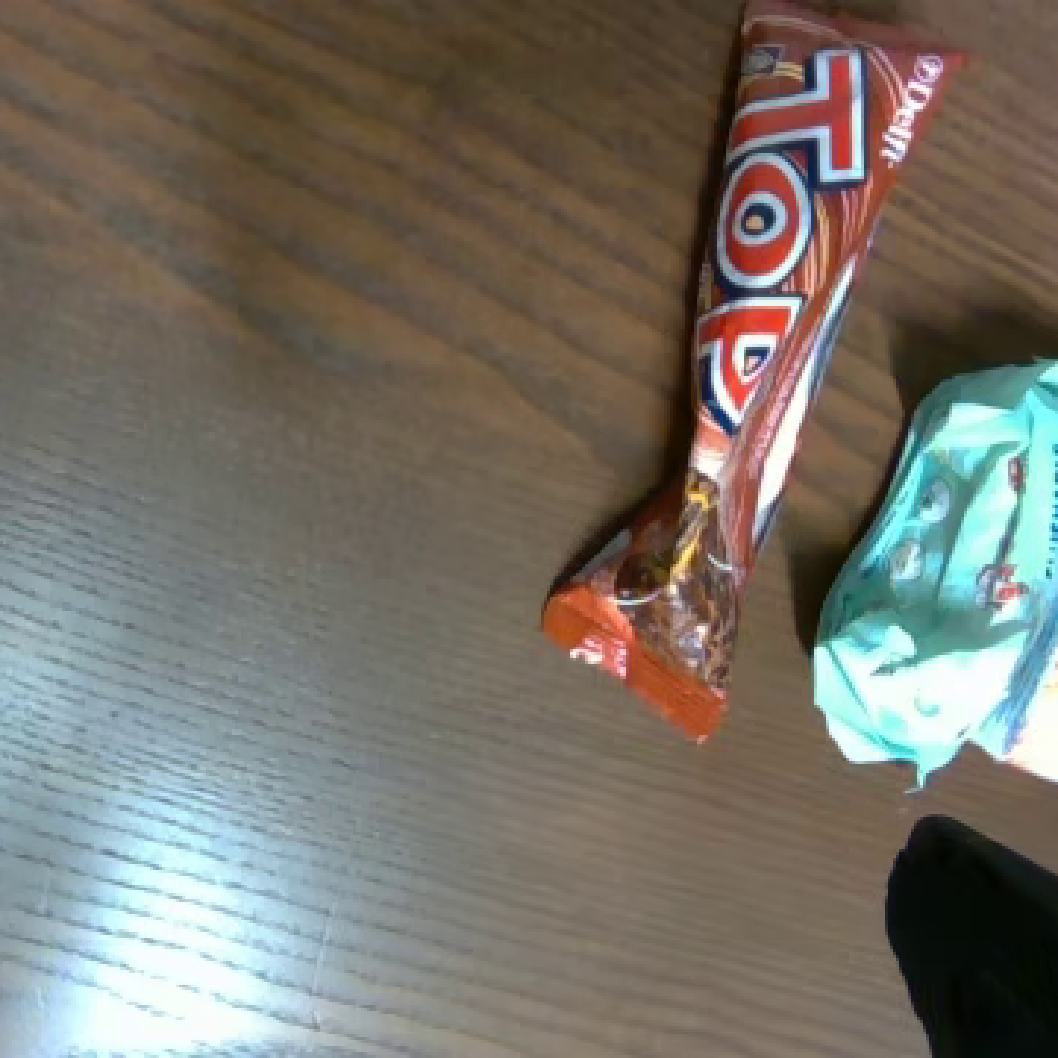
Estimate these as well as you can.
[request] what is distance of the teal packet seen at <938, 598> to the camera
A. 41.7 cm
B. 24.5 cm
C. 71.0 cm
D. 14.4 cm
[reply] B
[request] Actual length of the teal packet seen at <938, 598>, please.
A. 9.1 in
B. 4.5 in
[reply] B
